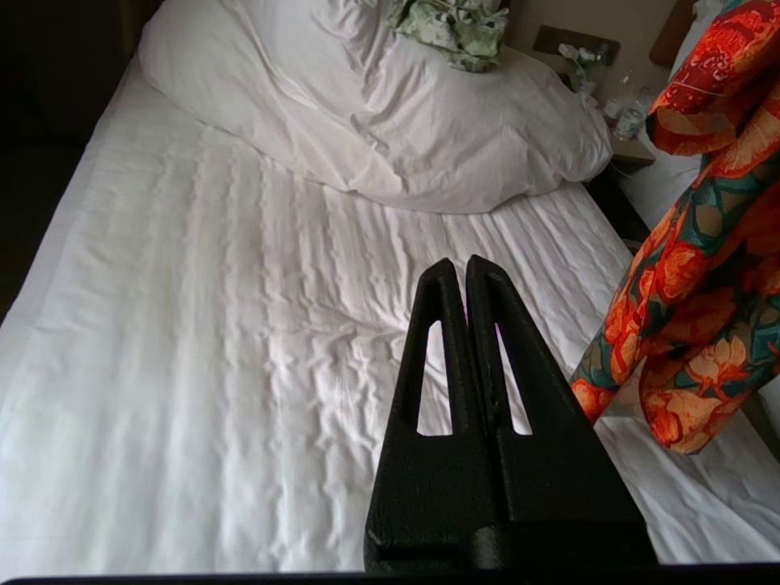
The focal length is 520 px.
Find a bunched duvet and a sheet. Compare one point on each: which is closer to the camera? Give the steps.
Bunched duvet: pixel (383, 105), depth ≈ 104.1 cm
Sheet: pixel (218, 324), depth ≈ 78.3 cm
Depths: 78.3 < 104.1
Answer: sheet
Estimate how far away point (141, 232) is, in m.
0.88
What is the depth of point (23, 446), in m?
0.57
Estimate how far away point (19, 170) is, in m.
1.78
